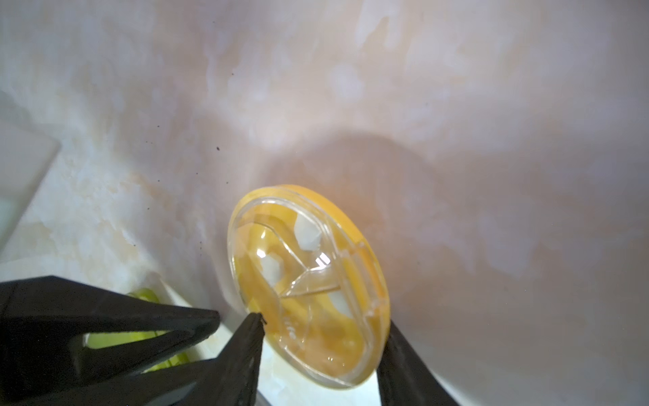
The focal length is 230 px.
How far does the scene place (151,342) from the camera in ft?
0.41

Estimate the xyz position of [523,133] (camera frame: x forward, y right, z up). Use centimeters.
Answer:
(7.5, 6.9, 2.0)

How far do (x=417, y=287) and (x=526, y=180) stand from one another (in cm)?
5.1

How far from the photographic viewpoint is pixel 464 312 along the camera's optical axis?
85mm

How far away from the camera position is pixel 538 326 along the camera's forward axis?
0.08m

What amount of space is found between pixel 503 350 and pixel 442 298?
0.078 feet

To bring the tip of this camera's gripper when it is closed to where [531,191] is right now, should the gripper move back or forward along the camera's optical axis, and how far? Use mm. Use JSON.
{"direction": "back", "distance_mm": 20}

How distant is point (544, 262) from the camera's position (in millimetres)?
75

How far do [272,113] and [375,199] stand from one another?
0.211 ft

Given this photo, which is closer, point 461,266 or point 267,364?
point 461,266

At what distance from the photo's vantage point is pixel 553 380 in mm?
76

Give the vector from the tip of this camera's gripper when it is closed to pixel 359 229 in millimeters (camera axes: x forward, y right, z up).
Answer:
(4, 17, 38)

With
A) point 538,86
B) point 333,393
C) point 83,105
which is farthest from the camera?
point 83,105

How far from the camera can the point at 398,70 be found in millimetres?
90

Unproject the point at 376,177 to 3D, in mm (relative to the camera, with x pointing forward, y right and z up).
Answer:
(95, 25, 8)

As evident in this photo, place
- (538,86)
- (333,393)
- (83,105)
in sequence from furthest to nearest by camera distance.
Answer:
(83,105), (333,393), (538,86)

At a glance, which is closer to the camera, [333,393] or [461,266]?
[461,266]

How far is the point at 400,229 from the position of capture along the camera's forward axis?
9.3 cm

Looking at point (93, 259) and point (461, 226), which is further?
point (93, 259)

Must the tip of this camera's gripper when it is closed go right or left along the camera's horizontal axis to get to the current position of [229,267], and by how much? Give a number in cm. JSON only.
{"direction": "left", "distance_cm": 5.1}

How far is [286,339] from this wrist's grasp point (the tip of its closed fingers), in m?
0.02

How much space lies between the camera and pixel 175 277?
0.15 meters

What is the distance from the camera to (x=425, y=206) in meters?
0.09

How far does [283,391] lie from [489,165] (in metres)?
0.14

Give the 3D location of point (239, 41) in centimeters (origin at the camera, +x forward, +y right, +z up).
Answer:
(12.0, -4.1, 7.7)

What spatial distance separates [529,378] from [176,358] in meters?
0.18

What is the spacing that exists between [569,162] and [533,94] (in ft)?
0.07
